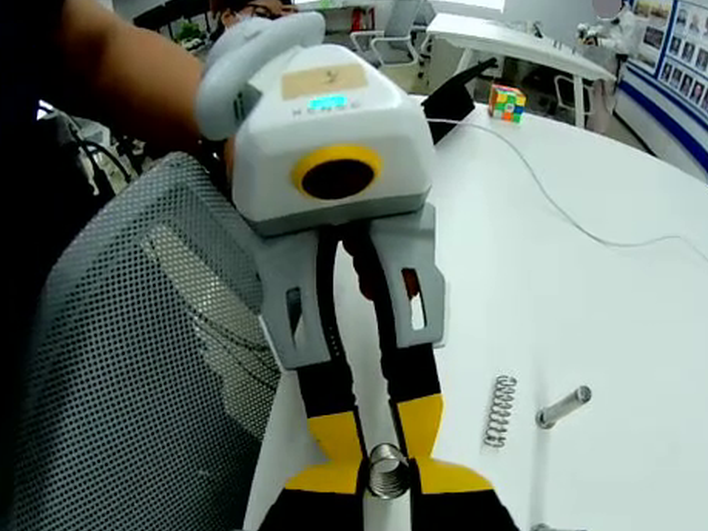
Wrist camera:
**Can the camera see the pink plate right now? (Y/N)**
N

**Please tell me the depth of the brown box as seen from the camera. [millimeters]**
I can't find the brown box in this picture.

